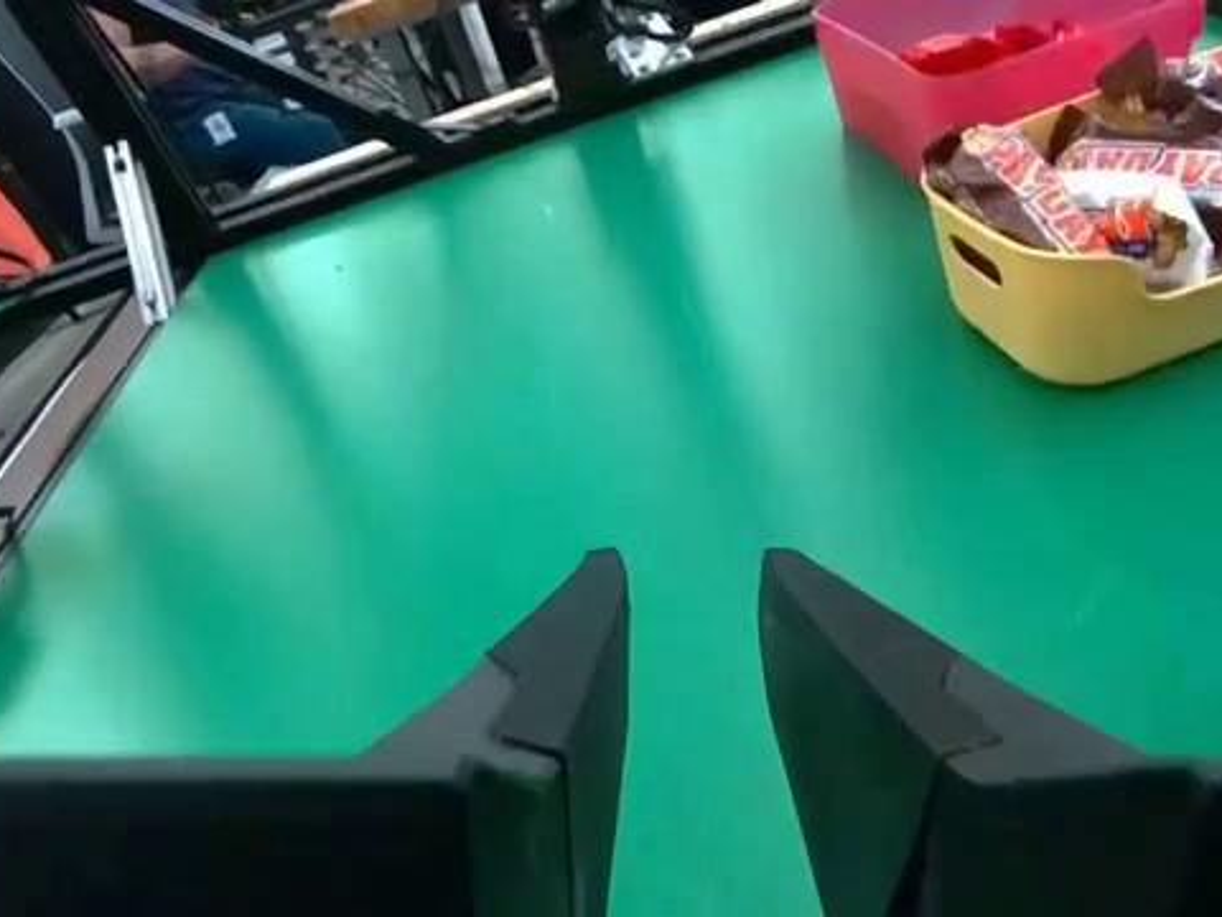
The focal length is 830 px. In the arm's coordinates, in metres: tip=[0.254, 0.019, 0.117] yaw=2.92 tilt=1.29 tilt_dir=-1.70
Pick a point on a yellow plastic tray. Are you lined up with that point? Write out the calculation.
Yellow plastic tray: at (1075, 322)
Spot straight below the gripper: below the picture
Gap right in the picture: about 0.117 m
Gap up in the picture: about 0.161 m
Picture right, in the arm's axes = (cos(yaw), sin(yaw)) = (cos(2.92), sin(2.92)) = (-0.976, 0.220)
Picture up, in the arm's axes = (-sin(yaw), cos(yaw)) = (-0.220, -0.976)
Move = gap right * picture right + gap up * picture up = 0.117 * (-0.976, 0.220) + 0.161 * (-0.220, -0.976) = (-0.150, -0.131) m
Target = tip + move = (0.254, 0.019) + (-0.150, -0.131) = (0.104, -0.112) m
Length of the move = sqrt((-0.150)^2 + (-0.131)^2) = 0.199 m
Lined up (within 0.02 m)? 0.199 >= 0.02, so no
